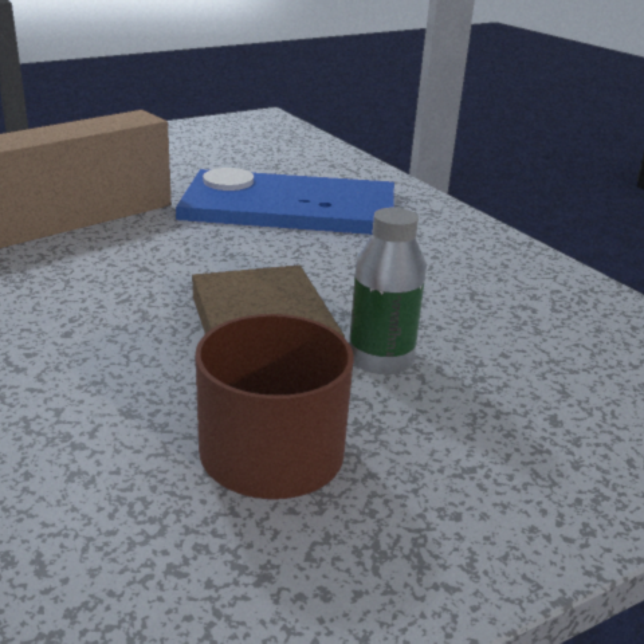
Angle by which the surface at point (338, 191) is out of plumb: 90°
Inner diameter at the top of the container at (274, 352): 86 mm
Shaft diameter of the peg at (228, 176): 55 mm
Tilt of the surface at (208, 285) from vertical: 90°
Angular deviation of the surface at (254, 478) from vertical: 1°
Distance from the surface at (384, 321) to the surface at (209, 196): 340 mm
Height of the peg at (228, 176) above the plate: 6 mm
